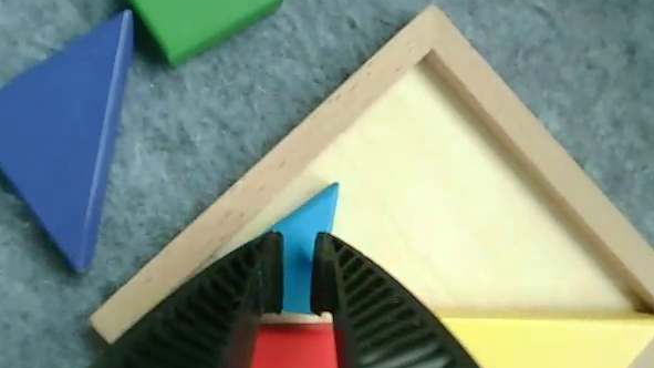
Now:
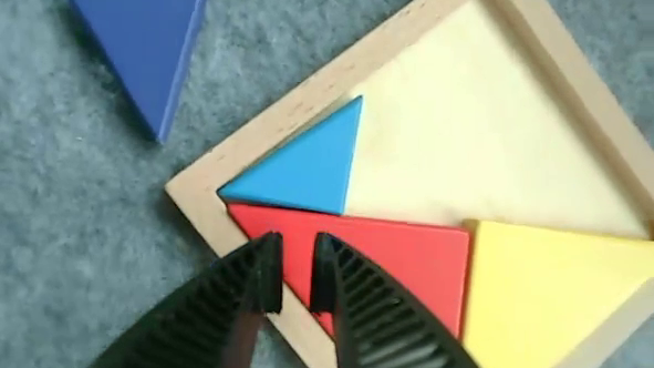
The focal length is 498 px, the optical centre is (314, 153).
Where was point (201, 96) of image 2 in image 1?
[126, 207]
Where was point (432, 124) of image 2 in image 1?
[380, 207]
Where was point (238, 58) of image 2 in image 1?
[162, 163]
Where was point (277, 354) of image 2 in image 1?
out of view
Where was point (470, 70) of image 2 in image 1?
[416, 144]
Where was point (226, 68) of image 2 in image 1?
[149, 172]
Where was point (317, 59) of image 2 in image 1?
[247, 152]
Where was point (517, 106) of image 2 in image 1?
[471, 177]
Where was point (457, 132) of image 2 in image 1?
[408, 212]
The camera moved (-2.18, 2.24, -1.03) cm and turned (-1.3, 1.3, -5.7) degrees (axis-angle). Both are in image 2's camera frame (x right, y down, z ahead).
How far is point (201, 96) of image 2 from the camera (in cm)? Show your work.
Match in image 1: (126, 207)
Lens distortion: small
With the camera's turn undone = (126, 207) rotated by (1.3, -1.3, 5.7) degrees = (109, 176)
Parallax in x = 109 - 201 = -92 px
Pixels from centre = 109 - 314 = -205 px
Depth = (focal length * move right - pixels from centre * move ahead) / parallax = (498 * (-2.18) - (-205) * (-1.03)) / (-92) = (-1085.64 - 211.15) / (-92) = -1296.79 / (-92) = 14.1 cm
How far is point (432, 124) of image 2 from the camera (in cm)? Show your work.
Match in image 1: (380, 207)
Lens distortion: small
With the camera's turn undone = (380, 207) rotated by (1.3, -1.3, 5.7) degrees = (363, 201)
Parallax in y = 201 - 124 = 77 px
Pixels from centre = 201 - 153 = 48 px
Depth = (focal length * move down - pixels from centre * move ahead) / parallax = (498 * 2.24 - 48 * (-1.03)) / 77 = (1115.52 - (-49.44)) / 77 = 1164.96 / 77 = 15.1 cm
